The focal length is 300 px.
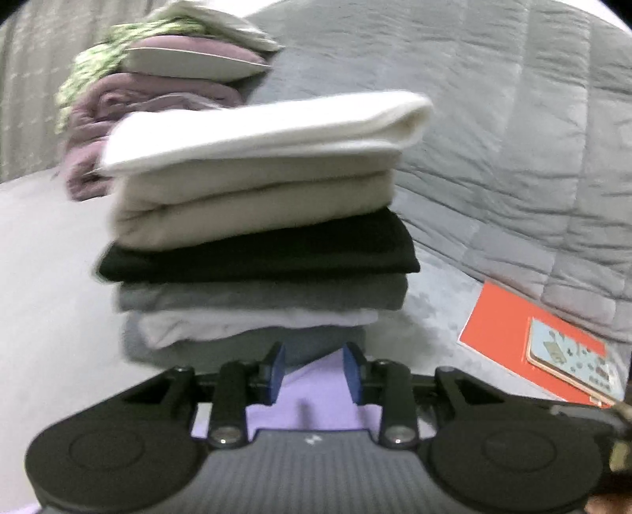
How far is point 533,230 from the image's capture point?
363mm

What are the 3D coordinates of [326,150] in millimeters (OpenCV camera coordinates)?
(6, -65, 140)

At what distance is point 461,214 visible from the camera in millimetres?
442

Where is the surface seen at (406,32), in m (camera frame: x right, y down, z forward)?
(0.202, -0.534, 0.451)

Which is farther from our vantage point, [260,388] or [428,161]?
[428,161]

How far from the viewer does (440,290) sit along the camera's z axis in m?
0.36

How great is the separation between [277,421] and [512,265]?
1.280 feet

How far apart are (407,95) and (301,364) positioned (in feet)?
0.67

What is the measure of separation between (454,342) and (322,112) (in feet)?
0.82

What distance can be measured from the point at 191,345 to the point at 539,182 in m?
0.50

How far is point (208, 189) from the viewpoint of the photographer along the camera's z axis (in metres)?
0.15

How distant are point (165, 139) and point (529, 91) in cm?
54.3

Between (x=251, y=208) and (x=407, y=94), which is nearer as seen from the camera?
(x=407, y=94)

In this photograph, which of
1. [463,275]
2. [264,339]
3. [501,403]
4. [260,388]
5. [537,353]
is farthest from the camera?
[463,275]

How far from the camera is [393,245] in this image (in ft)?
0.60

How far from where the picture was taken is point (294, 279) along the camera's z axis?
0.594ft

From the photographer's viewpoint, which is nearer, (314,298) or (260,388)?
(260,388)

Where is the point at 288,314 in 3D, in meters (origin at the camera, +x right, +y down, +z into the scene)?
(-0.018, 0.025, 0.202)

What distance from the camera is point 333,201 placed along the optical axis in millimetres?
185

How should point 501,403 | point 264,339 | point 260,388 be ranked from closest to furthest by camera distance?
point 501,403
point 260,388
point 264,339

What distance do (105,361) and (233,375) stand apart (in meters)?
0.18

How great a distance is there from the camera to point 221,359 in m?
0.21

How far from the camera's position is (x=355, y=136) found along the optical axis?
0.14 metres
